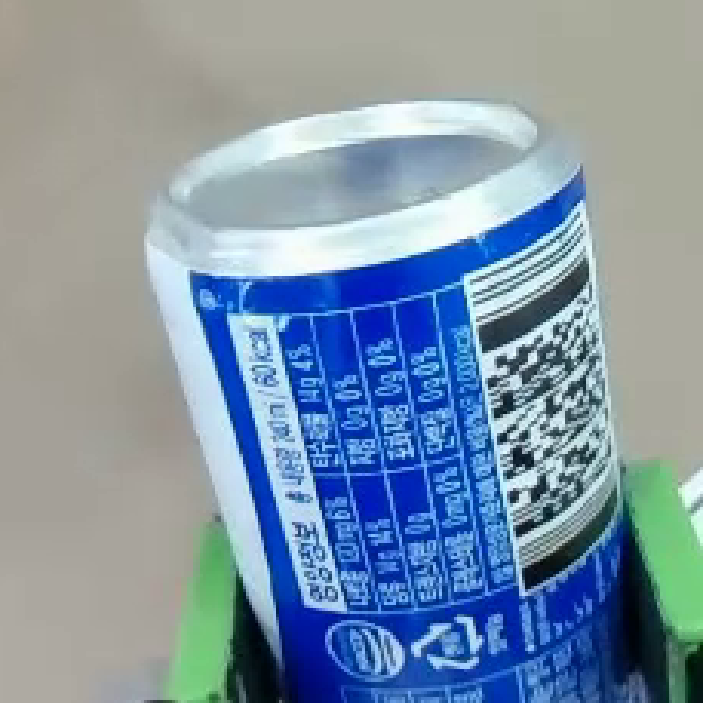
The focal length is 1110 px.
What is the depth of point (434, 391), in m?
0.10
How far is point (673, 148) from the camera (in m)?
0.40
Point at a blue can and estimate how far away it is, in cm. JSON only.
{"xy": [372, 274], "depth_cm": 10.1}
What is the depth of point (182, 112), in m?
0.38
